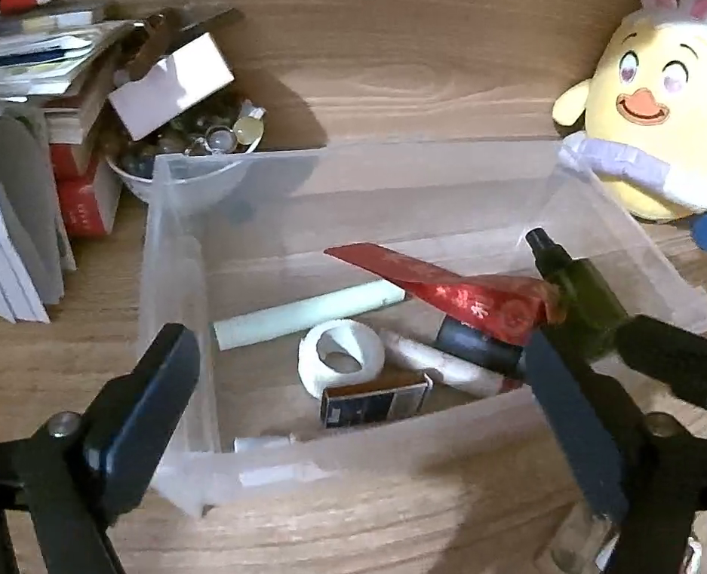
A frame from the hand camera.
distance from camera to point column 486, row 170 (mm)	282
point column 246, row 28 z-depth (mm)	285
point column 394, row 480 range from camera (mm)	208
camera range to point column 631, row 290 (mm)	240
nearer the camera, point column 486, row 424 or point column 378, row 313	point column 486, row 424
